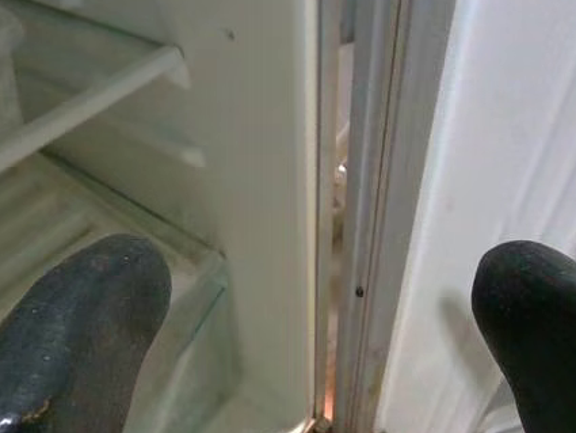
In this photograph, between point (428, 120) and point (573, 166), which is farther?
point (428, 120)

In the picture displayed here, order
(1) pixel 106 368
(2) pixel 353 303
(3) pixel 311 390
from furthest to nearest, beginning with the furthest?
(3) pixel 311 390, (2) pixel 353 303, (1) pixel 106 368

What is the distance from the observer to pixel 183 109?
0.36 m

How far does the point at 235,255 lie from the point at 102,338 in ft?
1.25

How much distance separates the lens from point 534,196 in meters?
0.25

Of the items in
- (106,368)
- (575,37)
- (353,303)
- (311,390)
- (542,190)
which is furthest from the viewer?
(311,390)

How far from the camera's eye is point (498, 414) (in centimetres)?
44.4

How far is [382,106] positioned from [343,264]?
13.7cm

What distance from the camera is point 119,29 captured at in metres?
0.34

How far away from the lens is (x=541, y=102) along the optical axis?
22.4 centimetres

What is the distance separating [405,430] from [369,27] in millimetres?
389

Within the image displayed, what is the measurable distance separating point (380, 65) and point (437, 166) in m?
0.07

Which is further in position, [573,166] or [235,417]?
[235,417]

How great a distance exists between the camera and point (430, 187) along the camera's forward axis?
0.31m

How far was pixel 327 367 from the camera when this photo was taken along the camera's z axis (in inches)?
19.85

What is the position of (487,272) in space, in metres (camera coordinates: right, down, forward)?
(0.035, 0.010, 0.096)

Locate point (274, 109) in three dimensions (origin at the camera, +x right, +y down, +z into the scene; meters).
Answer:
(-0.008, -0.061, 0.316)

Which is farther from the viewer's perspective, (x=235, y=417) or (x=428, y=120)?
(x=235, y=417)

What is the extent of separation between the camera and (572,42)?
20.2 centimetres

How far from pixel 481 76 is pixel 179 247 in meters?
0.28

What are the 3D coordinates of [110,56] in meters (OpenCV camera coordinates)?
(-0.115, -0.104, 0.356)

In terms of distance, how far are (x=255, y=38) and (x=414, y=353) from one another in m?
0.26

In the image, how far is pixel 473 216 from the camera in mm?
291
